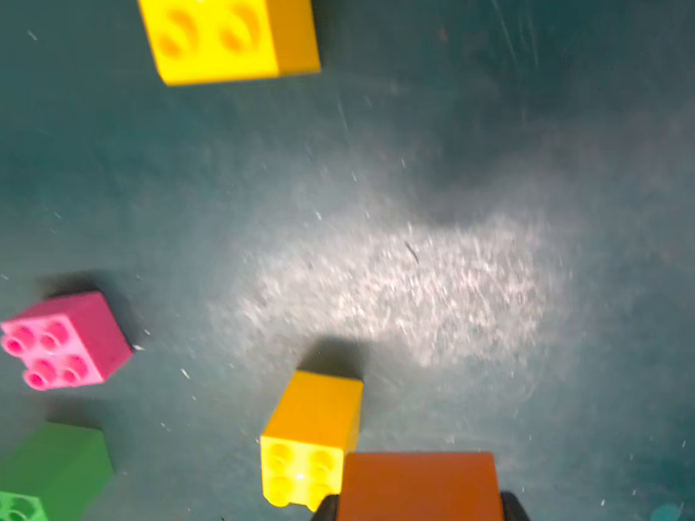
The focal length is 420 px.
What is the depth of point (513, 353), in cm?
18.2
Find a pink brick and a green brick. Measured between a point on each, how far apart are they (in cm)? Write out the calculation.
Pink brick: pixel (68, 343), depth ≈ 17.6 cm
Green brick: pixel (43, 487), depth ≈ 19.3 cm
Offset in the image plane ≈ 6.9 cm
Depth offset = 19.3 - 17.6 = 1.7 cm
Total distance = sqrt(offset in the image plane^2 + depth offset^2) = sqrt(6.9^2 + 1.7^2) = 7.1 cm
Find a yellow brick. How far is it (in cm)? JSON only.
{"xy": [312, 432], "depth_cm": 16.7}
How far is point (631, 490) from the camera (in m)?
0.207
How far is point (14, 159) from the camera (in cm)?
16.8
